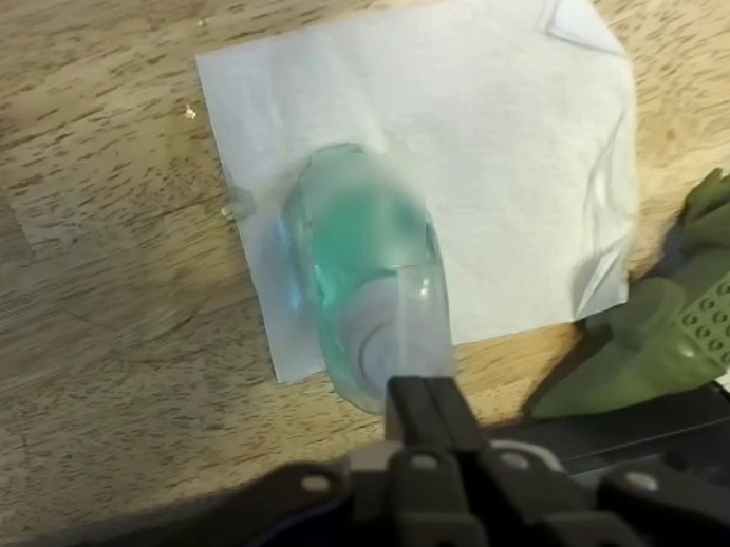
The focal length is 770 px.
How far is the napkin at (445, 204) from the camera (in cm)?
32.2
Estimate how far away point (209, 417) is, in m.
0.363
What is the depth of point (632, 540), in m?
0.099
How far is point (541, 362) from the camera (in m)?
0.352
